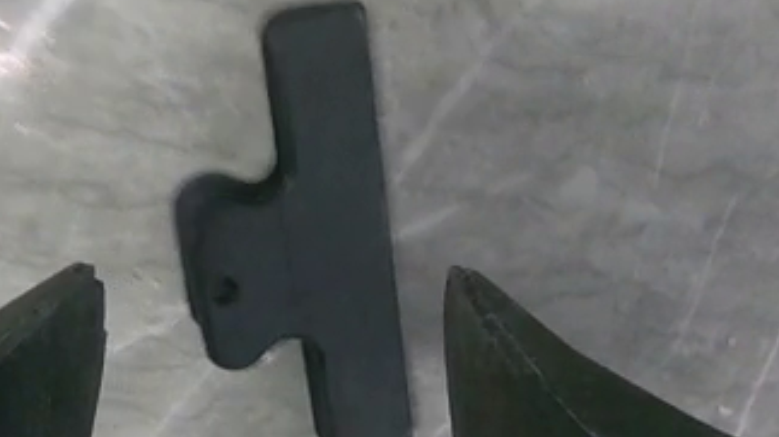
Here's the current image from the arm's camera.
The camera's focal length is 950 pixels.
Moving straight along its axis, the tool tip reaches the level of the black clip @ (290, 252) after 3.1 cm.
